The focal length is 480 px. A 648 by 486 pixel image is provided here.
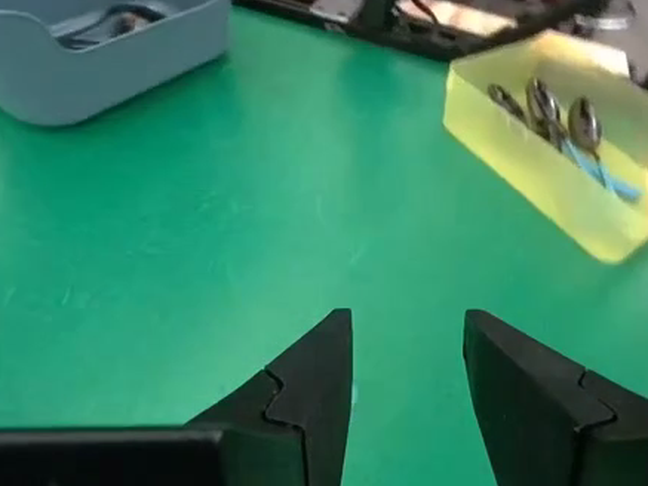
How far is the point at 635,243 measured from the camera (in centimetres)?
38.6

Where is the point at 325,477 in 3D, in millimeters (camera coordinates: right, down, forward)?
(0, 36, 73)

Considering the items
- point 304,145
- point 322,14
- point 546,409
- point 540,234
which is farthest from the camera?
point 322,14

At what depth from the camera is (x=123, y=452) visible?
0.120ft

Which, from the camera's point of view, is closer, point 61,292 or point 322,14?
point 61,292

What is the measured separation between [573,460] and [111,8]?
66.4 centimetres

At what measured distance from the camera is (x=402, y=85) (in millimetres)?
564

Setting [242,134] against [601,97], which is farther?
[601,97]

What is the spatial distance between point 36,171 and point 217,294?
20.2 centimetres

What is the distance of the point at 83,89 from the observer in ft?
1.441

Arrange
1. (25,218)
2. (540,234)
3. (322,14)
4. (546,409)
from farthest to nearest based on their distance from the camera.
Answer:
(322,14) > (540,234) > (25,218) > (546,409)

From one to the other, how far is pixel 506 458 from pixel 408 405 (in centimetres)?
25.2

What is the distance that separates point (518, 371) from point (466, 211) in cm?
38.5

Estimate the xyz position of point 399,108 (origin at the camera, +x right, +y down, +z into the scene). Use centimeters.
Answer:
(8.6, -15.0, 53.3)

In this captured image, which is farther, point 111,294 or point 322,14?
point 322,14

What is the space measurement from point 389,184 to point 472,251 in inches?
4.01

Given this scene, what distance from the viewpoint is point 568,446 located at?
2.34 inches

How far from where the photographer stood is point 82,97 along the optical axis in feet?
1.453

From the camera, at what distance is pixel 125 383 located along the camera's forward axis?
316mm

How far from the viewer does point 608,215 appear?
1.268 ft

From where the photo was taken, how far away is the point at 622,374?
0.346m

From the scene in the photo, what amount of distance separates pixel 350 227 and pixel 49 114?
28.3cm

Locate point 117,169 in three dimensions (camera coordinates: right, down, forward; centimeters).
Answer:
(-17.9, -6.4, 43.5)
